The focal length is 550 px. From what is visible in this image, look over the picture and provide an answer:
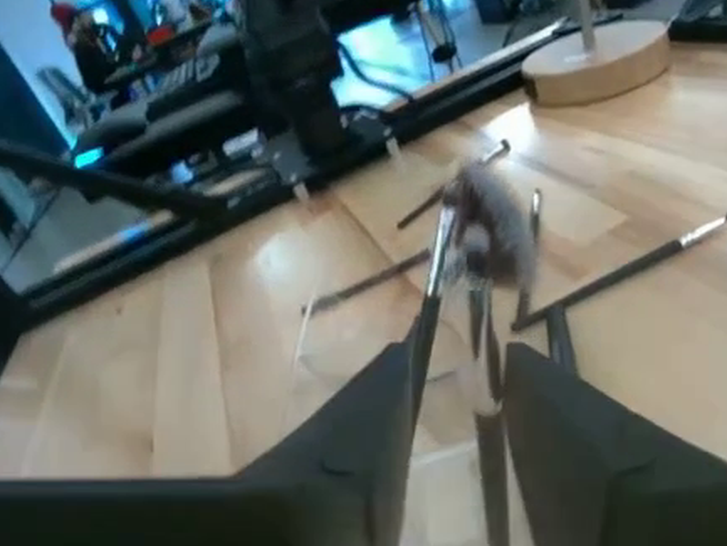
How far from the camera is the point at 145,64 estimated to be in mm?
3822

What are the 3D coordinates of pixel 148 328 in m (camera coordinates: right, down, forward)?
(-0.173, 0.045, 0.459)

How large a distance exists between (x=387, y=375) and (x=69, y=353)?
46.8 centimetres

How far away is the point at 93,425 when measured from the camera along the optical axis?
371 mm

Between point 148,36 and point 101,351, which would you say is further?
point 148,36

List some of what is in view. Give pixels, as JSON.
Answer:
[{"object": "thin shaft", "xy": [479, 346]}]

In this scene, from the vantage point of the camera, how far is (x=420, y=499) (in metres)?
0.224

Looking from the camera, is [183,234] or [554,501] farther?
[183,234]

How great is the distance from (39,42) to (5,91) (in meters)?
0.517

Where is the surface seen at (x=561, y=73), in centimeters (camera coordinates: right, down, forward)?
(18.6, -18.7, 49.5)

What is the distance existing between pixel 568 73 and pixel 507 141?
0.092 meters

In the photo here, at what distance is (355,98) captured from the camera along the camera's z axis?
0.705m

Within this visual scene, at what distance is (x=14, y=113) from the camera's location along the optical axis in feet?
15.135

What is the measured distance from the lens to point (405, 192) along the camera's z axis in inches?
19.06

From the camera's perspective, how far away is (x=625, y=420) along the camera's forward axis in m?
0.070

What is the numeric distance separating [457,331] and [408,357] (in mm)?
210

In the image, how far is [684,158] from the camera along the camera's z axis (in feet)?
1.163

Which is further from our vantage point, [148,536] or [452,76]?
[452,76]
